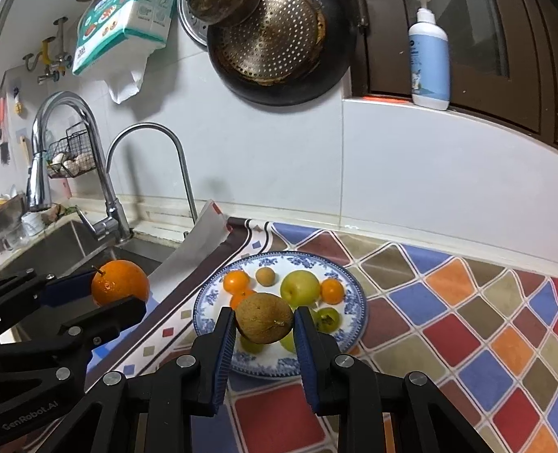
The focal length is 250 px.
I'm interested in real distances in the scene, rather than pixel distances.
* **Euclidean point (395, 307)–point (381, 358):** 8.8 cm
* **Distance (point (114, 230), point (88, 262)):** 10.2 cm
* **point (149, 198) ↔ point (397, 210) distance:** 55.8 cm
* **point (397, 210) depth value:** 36.1 cm
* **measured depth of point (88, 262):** 46.5 cm
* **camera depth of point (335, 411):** 6.2 cm
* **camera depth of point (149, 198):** 57.7 cm
